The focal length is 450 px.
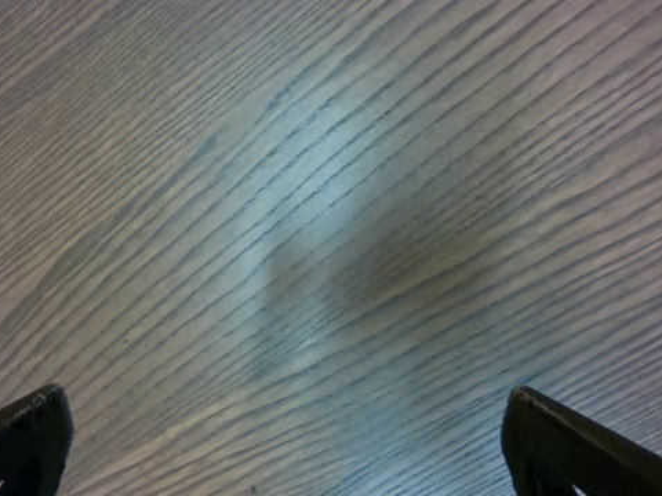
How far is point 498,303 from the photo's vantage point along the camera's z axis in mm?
228

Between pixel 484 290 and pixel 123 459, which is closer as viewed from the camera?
pixel 484 290

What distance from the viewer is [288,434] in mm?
243

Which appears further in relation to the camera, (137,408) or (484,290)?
(137,408)

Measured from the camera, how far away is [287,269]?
0.233 m

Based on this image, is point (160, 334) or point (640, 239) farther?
point (160, 334)

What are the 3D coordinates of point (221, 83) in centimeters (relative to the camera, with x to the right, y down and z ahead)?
(-5.7, -8.5, 22.5)

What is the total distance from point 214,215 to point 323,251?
61 millimetres

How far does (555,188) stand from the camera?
0.724 ft

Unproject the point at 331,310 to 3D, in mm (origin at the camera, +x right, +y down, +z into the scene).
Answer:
(0, 33, 234)

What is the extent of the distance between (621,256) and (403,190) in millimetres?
105

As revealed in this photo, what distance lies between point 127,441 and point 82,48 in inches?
8.82

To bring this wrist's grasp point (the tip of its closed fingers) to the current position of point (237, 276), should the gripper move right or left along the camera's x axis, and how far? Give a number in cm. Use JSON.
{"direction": "left", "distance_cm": 4.0}

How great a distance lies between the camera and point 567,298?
0.740ft

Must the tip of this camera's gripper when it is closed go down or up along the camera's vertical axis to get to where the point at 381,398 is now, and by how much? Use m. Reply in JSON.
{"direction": "down", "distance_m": 0.044}

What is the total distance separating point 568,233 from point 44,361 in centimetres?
29.2

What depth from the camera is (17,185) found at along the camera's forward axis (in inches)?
9.40

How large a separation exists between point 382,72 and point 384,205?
6.5 cm

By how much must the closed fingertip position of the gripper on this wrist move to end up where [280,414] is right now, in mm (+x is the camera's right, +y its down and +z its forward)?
(-18, 56, 148)

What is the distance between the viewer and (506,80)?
217 mm

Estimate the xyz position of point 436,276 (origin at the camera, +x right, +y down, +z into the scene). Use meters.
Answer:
(0.052, 0.014, 0.228)

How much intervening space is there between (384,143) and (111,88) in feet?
0.488

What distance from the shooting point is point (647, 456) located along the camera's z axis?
0.069 metres

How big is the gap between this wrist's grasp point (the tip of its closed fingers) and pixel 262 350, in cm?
14.9

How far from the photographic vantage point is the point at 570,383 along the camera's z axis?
230mm
